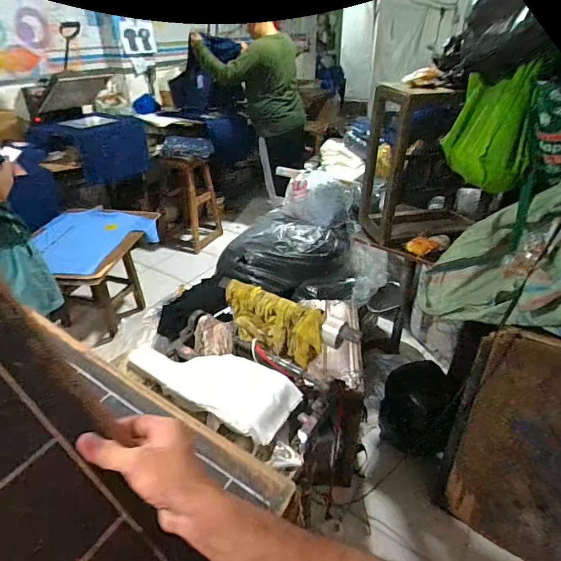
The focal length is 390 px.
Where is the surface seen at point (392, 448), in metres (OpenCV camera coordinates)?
(0.491, 0.737, 1.728)

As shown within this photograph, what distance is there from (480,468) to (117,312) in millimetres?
2032

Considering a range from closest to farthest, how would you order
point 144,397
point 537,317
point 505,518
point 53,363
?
point 53,363
point 144,397
point 537,317
point 505,518

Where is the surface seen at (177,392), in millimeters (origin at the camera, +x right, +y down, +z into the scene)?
(-254, 278, 974)

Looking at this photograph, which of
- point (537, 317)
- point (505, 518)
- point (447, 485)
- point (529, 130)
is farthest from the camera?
point (447, 485)

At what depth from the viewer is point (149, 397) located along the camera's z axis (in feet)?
2.43

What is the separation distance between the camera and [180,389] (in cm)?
99.1

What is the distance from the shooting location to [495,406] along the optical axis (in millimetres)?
1205

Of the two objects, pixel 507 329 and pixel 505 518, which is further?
pixel 505 518

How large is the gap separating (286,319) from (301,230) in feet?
2.29

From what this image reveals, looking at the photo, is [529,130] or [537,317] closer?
[529,130]

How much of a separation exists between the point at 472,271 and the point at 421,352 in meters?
1.14

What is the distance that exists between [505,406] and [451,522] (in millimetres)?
628

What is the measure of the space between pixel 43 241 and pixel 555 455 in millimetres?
2378

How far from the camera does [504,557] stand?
137.6cm

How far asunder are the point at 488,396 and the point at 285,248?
37.95 inches

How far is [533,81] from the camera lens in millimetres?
879

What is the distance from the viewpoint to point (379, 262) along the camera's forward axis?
194.5 cm

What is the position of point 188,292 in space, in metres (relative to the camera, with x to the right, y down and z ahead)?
(-0.442, 0.057, 1.892)

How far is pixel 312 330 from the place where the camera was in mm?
1118

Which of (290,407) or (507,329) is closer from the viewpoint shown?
(290,407)

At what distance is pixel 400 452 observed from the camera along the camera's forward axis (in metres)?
1.70

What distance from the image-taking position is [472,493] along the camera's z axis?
1.38 meters
